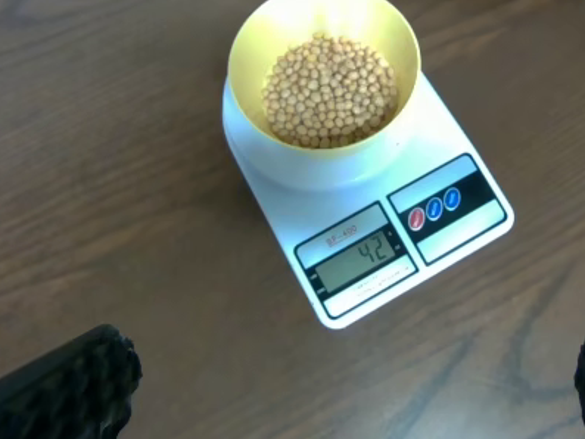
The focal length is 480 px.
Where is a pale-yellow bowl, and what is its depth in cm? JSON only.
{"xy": [341, 9], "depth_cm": 32.8}
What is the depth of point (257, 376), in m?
0.319
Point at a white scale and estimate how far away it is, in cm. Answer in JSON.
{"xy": [373, 234], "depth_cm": 32.7}
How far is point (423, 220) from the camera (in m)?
0.331
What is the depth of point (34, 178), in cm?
36.8
